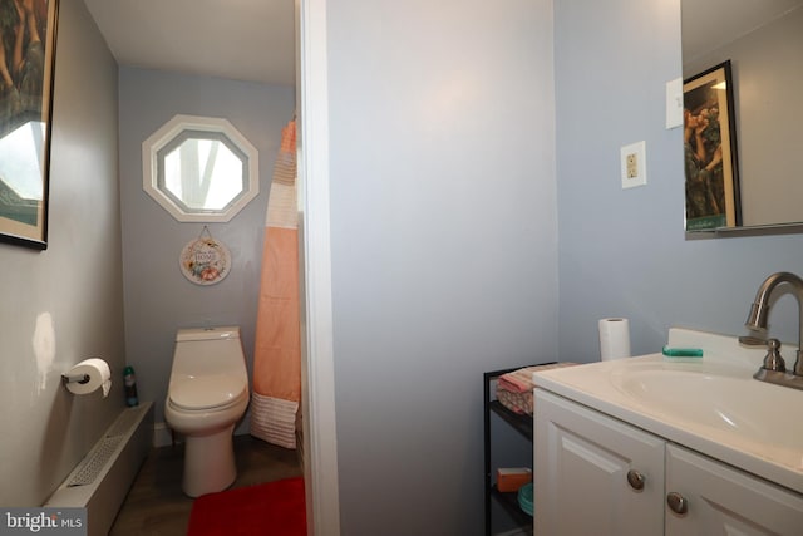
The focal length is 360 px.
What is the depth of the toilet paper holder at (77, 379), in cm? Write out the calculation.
Edge pixels: (61, 379), (90, 379)
Actual size ≈ 11.4 cm
Apparent size = 90 - 61 = 29 px
Depth = focal length × actual size / apparent size = 360 × 11.4 / 29 = 141.5 cm
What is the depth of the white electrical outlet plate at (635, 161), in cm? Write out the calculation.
Edge pixels: (632, 143), (635, 187)
Actual size ≈ 13.6 cm
Apparent size = √((635 - 632)² + (187 - 143)²) = 44 px
Depth = focal length × actual size / apparent size = 360 × 13.6 / 44 = 111.3 cm
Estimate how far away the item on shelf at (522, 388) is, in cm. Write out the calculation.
Edge pixels: (566, 362), (520, 414)
Actual size ≈ 22.8 cm
Apparent size = √((566 - 520)² + (414 - 362)²) = 69 px
Depth = focal length × actual size / apparent size = 360 × 22.8 / 69 = 119.0 cm
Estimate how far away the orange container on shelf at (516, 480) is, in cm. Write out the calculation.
Edge pixels: (495, 480), (531, 480)
Actual size ≈ 12.7 cm
Apparent size = 531 - 495 = 36 px
Depth = focal length × actual size / apparent size = 360 × 12.7 / 36 = 127.0 cm
